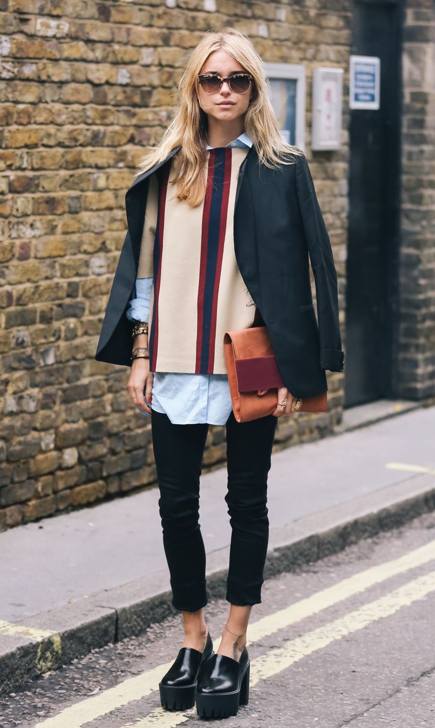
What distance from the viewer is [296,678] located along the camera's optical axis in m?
4.19

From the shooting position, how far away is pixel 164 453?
3727 millimetres

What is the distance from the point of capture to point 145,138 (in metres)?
6.21

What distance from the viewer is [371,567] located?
221 inches

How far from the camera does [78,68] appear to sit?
5715mm

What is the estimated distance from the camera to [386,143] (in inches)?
344

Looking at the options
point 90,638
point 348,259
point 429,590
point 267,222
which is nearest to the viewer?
point 267,222

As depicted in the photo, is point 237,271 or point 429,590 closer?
point 237,271

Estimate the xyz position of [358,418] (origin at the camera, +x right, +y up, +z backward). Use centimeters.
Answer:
(96, -37, -825)

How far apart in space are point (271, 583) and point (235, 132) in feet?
7.67

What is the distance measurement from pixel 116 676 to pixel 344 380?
4500 millimetres

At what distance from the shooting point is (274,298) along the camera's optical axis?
3.62 meters

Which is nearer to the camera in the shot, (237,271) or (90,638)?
(237,271)

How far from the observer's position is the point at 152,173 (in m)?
3.67

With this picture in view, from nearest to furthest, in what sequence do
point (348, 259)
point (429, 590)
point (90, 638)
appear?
point (90, 638) < point (429, 590) < point (348, 259)

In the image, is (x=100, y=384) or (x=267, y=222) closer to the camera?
(x=267, y=222)

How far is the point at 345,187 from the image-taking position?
7801mm

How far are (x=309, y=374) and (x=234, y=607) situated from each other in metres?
0.78

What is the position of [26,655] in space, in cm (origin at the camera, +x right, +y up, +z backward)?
(-65, -99, -412)

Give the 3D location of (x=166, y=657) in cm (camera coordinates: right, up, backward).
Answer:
(-19, -107, -443)

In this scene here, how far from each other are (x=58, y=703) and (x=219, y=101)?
2001mm

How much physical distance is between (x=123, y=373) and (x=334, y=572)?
1.52 meters

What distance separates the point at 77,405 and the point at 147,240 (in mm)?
2306
